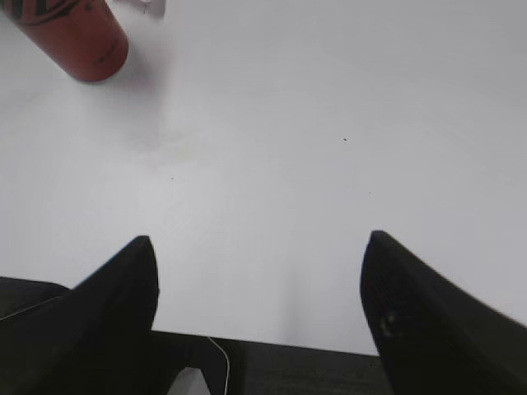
For the TCP to reach the red can, what translation is needed in the TCP frame? I need it in mm. Just the number. Count right and up and forward as positive.
-112, 53, 176
